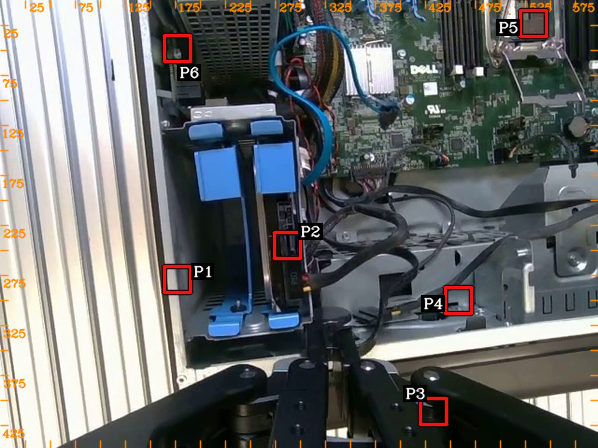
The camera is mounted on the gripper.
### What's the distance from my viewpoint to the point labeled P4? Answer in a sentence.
The camera is 27.4 centimeters from the point labeled P4.

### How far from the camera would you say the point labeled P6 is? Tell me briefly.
Around 20.8 centimeters.

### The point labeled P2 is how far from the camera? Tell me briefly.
Approximately 20.4 centimeters.

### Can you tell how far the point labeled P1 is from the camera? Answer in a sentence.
Its depth is about 18.8 centimeters.

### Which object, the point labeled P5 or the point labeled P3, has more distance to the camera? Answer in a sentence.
That would be the point labeled P5.

